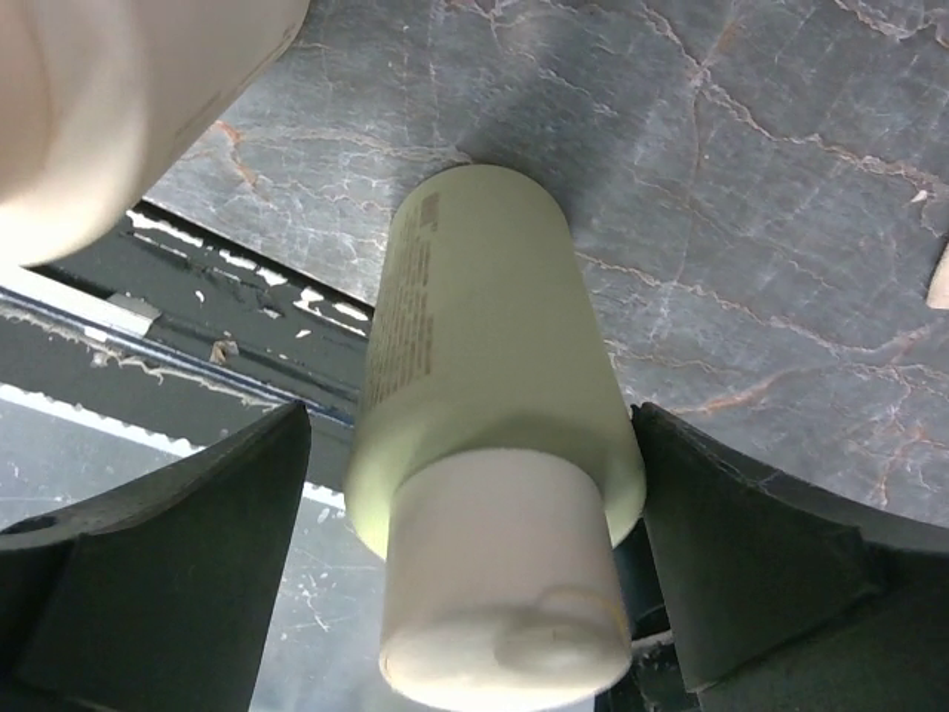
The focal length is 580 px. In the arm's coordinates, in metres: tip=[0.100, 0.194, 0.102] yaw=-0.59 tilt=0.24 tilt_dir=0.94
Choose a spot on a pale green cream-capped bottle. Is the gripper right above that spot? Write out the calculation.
Pale green cream-capped bottle: pixel (490, 341)
Where the gripper would land: (467, 423)
Error right in the picture ≈ 0.005 m
Error up in the picture ≈ 0.029 m
Picture right, in the arm's axes = (cos(yaw), sin(yaw)) = (cos(-0.59), sin(-0.59)) = (0.831, -0.556)
Picture up, in the arm's axes = (-sin(yaw), cos(yaw)) = (0.556, 0.831)
Move = error right × picture right + error up × picture up = 0.005 × (0.831, -0.556) + 0.029 × (0.556, 0.831) = (0.020, 0.021) m
Goal = tip + move = (0.100, 0.194) + (0.020, 0.021) = (0.120, 0.215) m
Length of the move = √(0.020² + 0.021²) = 0.029 m
Lined up (within 0.02 m)? 0.029 ≥ 0.02, so no
